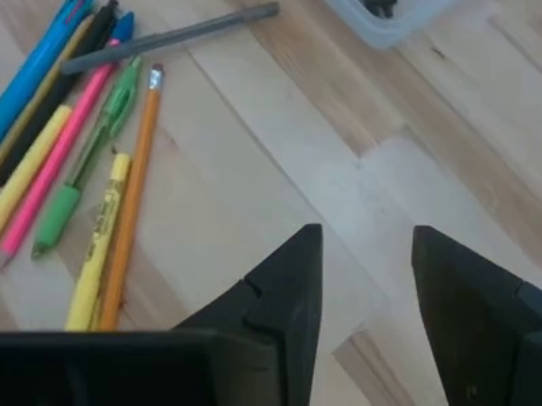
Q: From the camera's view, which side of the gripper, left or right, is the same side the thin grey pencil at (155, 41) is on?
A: left
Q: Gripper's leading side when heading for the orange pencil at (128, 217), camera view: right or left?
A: left
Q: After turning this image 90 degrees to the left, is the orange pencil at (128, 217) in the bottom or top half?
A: bottom
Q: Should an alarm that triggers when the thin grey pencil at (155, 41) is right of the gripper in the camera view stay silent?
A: yes
